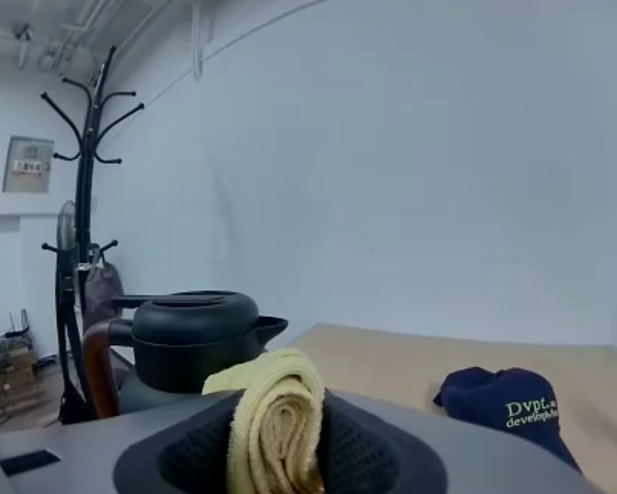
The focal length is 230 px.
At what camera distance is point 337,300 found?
810mm

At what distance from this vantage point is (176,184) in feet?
3.973

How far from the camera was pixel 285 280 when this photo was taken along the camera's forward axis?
901mm

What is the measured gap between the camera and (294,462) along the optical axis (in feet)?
0.260

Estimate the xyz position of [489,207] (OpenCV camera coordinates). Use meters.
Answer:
(0.543, -0.129, 0.619)

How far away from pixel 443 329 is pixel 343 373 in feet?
1.341

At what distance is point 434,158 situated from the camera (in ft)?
2.255

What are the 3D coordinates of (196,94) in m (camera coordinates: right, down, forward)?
(-0.633, -0.930, 1.171)

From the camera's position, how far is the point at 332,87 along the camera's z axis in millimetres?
826

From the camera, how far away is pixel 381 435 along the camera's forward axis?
6.1 cm

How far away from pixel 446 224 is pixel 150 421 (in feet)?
2.589

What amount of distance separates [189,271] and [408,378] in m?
1.140

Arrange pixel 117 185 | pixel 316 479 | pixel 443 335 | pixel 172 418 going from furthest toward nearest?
pixel 117 185 > pixel 443 335 > pixel 316 479 > pixel 172 418

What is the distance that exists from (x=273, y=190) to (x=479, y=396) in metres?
0.892

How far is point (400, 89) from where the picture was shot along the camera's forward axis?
2.379 ft

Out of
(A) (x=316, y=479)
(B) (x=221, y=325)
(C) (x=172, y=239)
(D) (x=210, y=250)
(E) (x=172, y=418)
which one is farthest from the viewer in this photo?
(C) (x=172, y=239)

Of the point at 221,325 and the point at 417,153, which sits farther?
the point at 417,153

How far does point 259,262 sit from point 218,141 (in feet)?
2.157

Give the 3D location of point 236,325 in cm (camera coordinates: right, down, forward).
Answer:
(-4.4, 4.8, 13.2)

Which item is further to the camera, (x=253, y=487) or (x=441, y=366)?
(x=441, y=366)

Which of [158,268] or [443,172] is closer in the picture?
[443,172]

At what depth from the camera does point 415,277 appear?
2.314ft

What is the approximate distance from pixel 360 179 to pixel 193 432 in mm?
814
